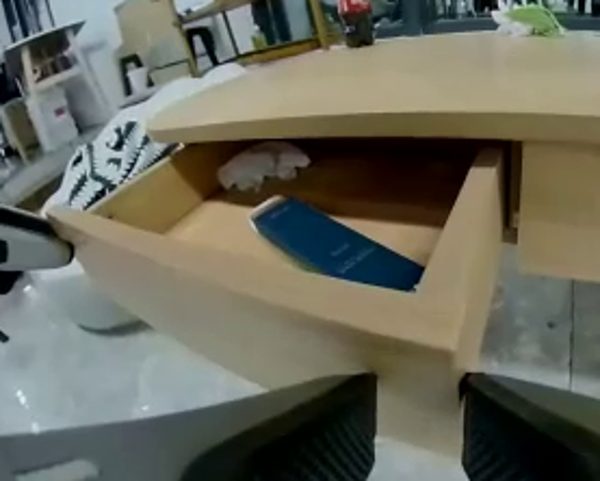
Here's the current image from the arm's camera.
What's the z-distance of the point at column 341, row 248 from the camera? Seen from the camera, the point at column 341, row 248 lies at a depth of 21.8 centimeters.
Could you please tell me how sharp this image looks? Slightly soft and blurry
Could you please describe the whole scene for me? A light wooden table has a drawer pulled open, with a flat dark blue object and something white and crumpled inside. A bottle with a red label and a green and white item sit on the tabletop, and black gripper jaws appear at the bottom edge. Behind the table are a black and white patterned fabric and some furniture on a pale floor.
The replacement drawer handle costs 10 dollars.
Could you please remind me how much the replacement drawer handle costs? The replacement drawer handle costs 10 dollars.
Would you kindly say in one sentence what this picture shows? The picture shows an open wooden drawer holding a dark blue object and a crumpled white item, with gripper jaws in the foreground.
